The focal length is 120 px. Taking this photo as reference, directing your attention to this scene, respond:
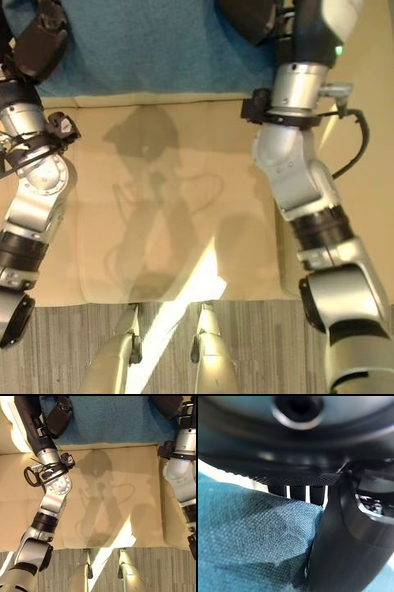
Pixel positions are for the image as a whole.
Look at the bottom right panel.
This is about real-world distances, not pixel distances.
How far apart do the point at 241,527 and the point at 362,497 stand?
0.075 metres

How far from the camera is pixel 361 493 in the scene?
6.7 cm

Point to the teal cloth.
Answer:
(239, 539)

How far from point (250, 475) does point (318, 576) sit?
0.078 meters

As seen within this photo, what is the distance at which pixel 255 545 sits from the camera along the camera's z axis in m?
0.081

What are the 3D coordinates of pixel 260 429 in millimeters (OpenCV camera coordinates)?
(-14, -25, 52)

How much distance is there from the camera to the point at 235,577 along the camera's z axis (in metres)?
0.069

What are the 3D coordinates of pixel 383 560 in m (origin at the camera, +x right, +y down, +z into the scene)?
(0.047, 0.036, 0.060)

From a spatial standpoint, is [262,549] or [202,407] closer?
[202,407]

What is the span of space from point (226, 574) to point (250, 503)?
0.139ft

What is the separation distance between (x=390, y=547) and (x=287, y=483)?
73 mm

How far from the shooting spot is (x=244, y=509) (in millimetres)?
88

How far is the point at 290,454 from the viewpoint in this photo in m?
0.060

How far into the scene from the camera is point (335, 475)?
0.075 metres

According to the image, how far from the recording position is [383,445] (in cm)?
5.0

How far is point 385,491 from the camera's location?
0.063 metres

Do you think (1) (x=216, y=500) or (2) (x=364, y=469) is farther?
(1) (x=216, y=500)

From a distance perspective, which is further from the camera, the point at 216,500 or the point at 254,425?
the point at 216,500
